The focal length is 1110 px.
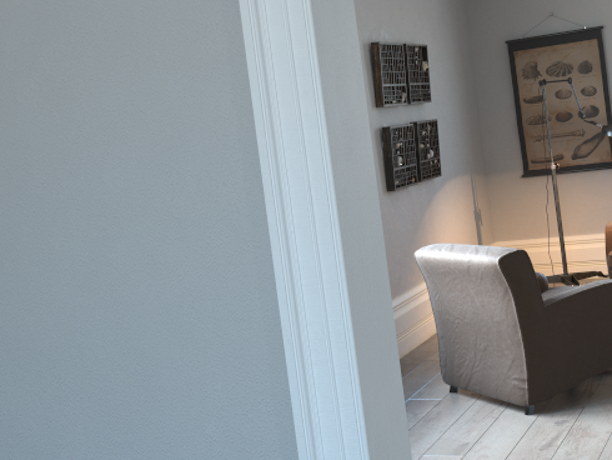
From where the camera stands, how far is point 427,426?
5357 millimetres

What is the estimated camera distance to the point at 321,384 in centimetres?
212

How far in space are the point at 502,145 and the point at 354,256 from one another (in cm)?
733

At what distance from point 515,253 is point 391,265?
1886mm

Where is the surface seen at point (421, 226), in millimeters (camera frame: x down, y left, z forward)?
(-24, -798, 7678)

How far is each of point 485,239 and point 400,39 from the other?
7.25 feet

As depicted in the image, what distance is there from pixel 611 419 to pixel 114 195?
346 cm

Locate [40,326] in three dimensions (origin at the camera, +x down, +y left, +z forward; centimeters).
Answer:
(21, 57, 240)

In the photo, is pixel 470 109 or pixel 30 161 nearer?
pixel 30 161

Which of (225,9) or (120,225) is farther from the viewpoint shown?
(120,225)

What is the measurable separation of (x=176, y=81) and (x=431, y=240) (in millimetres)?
5793

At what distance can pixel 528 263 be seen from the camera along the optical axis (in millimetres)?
5272

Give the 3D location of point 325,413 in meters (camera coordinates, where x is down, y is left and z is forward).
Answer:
(0.35, -0.04, 2.12)

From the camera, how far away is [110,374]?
7.68 feet

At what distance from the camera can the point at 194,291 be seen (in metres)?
2.23

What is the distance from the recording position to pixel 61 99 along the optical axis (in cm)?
230

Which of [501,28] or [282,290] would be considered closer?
[282,290]

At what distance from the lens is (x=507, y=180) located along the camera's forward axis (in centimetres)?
928

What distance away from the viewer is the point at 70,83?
2287 mm

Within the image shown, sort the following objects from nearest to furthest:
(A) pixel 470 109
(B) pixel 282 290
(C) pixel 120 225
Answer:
(B) pixel 282 290 < (C) pixel 120 225 < (A) pixel 470 109

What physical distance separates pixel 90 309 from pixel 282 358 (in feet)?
1.48

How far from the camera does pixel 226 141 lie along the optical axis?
7.08 feet

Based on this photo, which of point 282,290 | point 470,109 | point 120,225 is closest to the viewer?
point 282,290
